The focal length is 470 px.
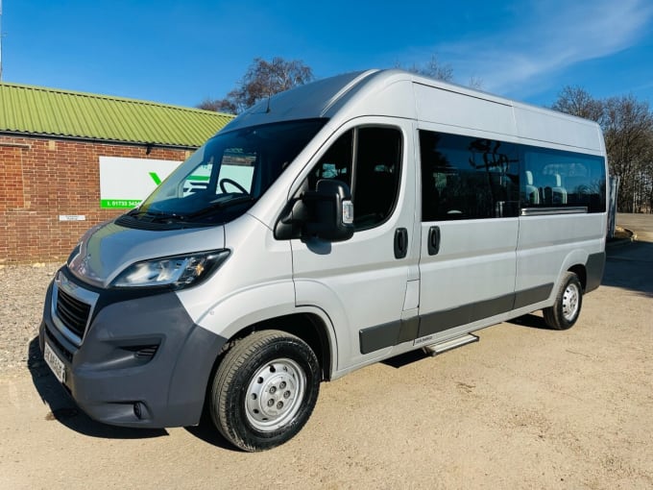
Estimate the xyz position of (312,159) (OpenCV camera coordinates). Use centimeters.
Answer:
(-9, -56, 311)

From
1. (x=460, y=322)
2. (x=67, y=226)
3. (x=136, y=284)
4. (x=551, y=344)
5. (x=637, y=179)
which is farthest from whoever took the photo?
(x=637, y=179)

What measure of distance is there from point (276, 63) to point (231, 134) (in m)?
43.5

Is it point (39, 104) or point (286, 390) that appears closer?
point (286, 390)

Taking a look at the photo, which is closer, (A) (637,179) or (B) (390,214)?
(B) (390,214)

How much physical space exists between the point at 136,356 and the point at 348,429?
1605mm

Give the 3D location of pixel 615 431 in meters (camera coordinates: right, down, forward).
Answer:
(2.10, 1.36, 3.42)

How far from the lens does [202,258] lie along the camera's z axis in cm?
268

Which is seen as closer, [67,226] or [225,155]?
[225,155]

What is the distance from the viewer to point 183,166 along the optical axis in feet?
13.4

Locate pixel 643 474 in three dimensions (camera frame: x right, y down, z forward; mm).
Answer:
(1958, 1413, 2904)

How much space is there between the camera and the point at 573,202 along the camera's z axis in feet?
18.6

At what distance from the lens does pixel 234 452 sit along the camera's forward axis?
308cm

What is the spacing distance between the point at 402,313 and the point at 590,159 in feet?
13.0

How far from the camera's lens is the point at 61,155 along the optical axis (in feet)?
35.4

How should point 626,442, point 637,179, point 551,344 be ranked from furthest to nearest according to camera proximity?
1. point 637,179
2. point 551,344
3. point 626,442

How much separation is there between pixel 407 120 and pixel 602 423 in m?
2.73

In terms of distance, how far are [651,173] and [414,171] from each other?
50.4 meters

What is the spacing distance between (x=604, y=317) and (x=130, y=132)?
1101 centimetres

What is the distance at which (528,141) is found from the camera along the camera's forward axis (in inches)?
195

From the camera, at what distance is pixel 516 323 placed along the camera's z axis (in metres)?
6.35

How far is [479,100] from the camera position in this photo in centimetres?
441

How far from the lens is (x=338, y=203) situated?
2.82 meters
